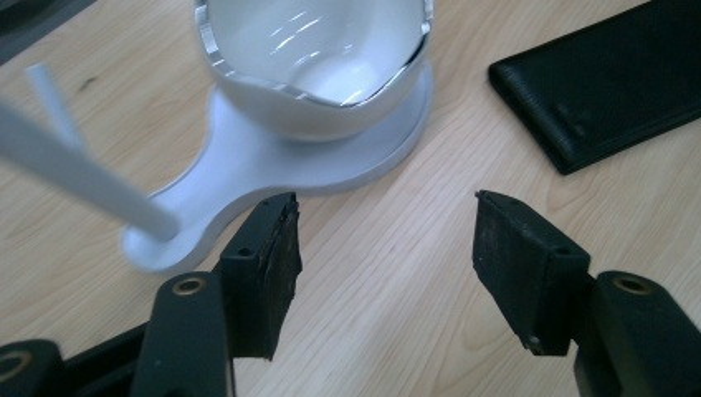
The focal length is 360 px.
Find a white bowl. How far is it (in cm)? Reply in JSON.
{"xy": [314, 62], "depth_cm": 27.1}
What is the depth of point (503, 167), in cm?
23.6
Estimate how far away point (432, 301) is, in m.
0.205
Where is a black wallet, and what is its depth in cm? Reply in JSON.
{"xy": [599, 90], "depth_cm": 23.5}
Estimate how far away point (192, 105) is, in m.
0.292
